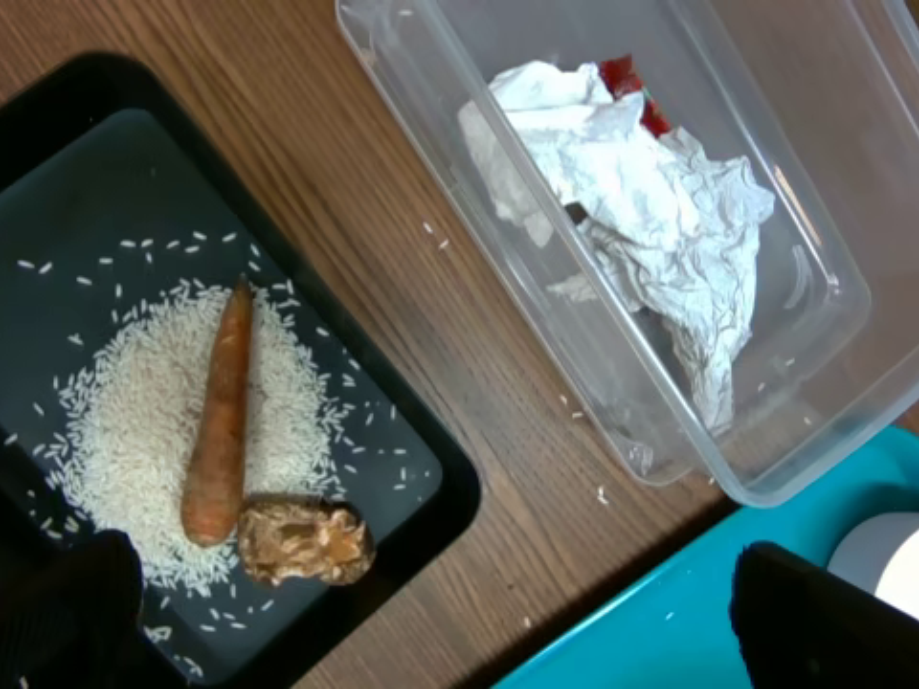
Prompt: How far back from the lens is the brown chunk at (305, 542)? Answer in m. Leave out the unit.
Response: 0.297

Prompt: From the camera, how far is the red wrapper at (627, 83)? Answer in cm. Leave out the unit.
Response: 31.8

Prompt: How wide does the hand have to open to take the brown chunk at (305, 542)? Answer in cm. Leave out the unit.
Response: 3.7

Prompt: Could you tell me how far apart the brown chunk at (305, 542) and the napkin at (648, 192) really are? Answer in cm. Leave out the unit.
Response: 23.5

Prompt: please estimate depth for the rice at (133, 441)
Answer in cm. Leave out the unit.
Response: 29.9

